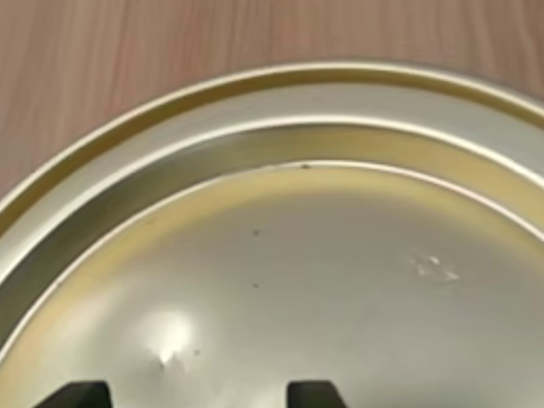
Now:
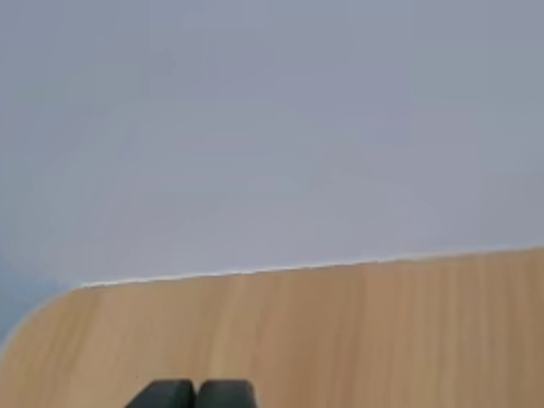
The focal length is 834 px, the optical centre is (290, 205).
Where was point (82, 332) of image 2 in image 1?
out of view
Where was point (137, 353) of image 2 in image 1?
out of view
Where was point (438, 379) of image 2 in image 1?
out of view
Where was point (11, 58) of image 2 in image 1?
out of view
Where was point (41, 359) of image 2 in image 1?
out of view
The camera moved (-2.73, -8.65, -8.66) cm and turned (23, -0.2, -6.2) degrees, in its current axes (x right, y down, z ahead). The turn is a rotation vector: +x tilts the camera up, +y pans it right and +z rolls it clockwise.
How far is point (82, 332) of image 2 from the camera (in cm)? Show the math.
Same point in image 1: out of view, so can't triangulate
Depth by eye ≈ 49.5 cm
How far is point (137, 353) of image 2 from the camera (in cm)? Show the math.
Same point in image 1: out of view, so can't triangulate
Depth by eye ≈ 46.9 cm
